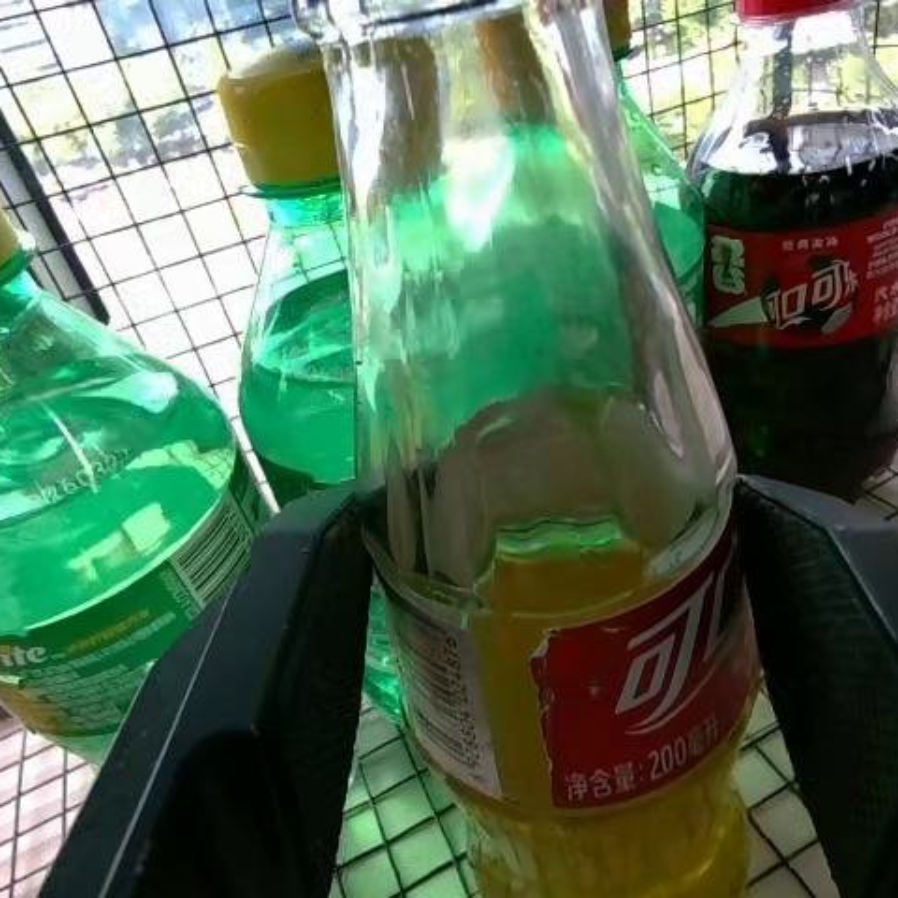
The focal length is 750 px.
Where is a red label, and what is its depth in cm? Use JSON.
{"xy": [829, 285], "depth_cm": 19.4}
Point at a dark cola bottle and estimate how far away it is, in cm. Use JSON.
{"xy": [812, 163], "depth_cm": 18.4}
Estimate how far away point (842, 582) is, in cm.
7.1
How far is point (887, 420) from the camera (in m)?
0.219
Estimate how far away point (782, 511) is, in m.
0.085
